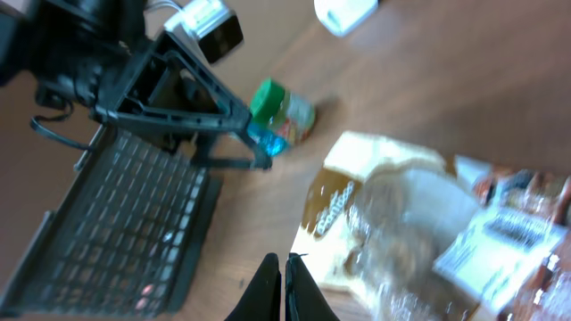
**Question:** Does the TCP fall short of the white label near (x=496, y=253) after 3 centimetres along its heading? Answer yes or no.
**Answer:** yes

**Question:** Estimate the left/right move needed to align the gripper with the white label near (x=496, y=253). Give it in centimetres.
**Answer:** 11 centimetres right

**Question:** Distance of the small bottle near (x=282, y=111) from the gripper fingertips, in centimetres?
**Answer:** 32 centimetres

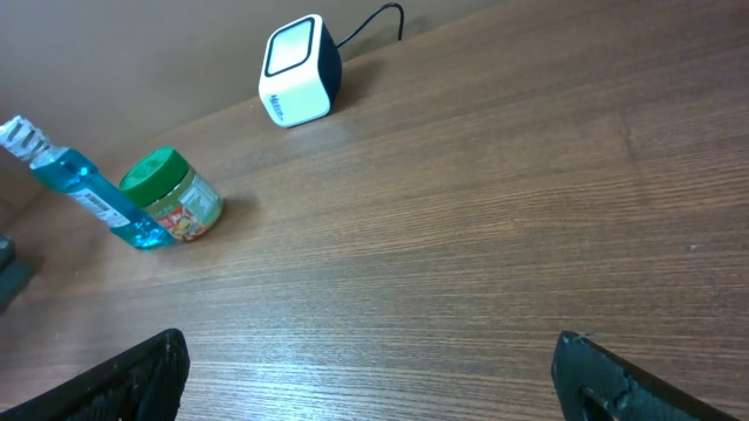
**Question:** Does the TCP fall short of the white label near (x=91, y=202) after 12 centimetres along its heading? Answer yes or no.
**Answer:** yes

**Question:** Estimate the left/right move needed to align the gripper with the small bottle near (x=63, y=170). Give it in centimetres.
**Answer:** 30 centimetres left

